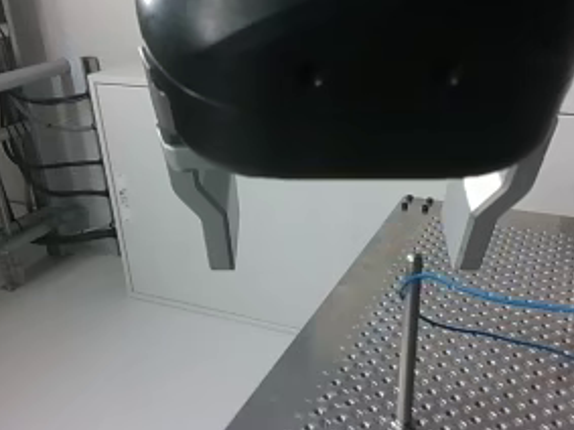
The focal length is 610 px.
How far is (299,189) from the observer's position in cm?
155.3

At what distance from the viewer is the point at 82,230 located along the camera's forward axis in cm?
224.1

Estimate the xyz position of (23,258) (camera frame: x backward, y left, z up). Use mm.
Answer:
(-2165, 915, -152)

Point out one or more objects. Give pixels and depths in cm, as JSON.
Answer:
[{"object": "upright post", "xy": [408, 351], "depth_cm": 45.1}]

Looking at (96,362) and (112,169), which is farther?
(112,169)

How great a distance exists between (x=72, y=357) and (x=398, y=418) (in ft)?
4.642

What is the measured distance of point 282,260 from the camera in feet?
5.481

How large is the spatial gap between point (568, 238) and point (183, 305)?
133.5 cm

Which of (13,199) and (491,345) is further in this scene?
(13,199)

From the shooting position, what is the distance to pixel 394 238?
802 millimetres

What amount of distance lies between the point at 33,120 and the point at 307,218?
3.430ft

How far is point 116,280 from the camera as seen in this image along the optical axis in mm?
2078

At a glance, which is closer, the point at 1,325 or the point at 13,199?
the point at 1,325

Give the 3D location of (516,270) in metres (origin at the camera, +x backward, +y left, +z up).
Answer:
(-0.710, -0.266, -0.065)

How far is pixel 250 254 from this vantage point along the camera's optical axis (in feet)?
5.609

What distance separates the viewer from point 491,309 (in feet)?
2.094

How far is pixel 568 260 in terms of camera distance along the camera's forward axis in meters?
0.726

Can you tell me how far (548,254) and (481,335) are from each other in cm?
20.7
